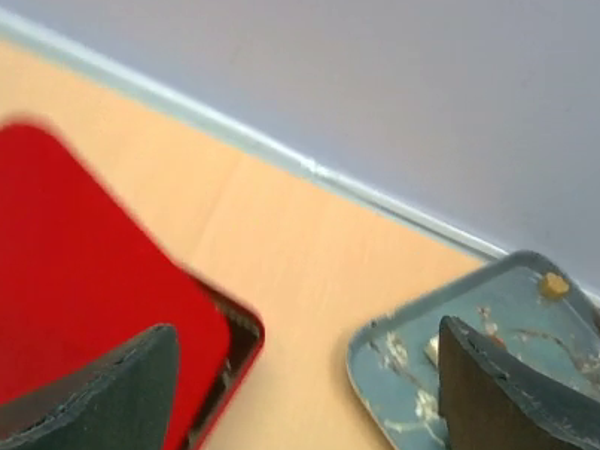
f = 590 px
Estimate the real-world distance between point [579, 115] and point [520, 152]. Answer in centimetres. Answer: 6.2 cm
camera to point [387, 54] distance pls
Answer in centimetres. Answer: 52.0 cm
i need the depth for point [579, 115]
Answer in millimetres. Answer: 511 mm
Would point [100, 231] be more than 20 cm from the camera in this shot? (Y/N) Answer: Y
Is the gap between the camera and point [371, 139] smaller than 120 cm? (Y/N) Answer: Y
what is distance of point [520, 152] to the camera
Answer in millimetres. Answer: 550 mm
